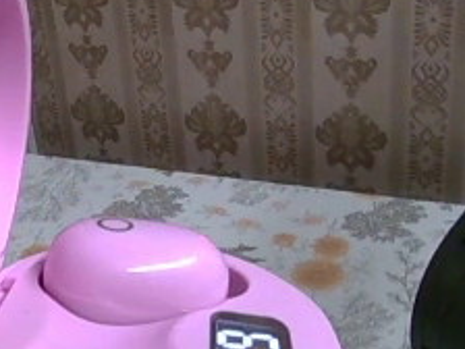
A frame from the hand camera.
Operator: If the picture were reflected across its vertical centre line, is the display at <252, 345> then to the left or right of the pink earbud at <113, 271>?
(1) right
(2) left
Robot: (2) left
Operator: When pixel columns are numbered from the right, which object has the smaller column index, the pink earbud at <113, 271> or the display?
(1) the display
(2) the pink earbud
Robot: (1) the display
